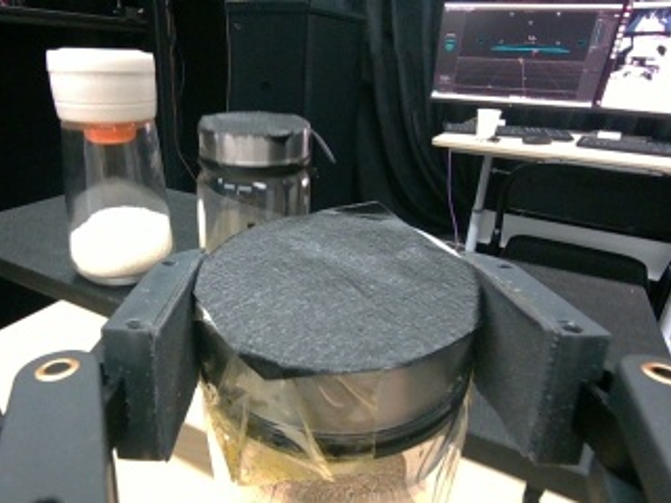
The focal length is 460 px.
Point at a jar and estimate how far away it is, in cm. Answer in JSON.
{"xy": [101, 78], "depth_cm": 23.8}
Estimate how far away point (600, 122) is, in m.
1.710
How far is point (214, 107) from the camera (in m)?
1.765
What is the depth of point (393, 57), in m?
2.137
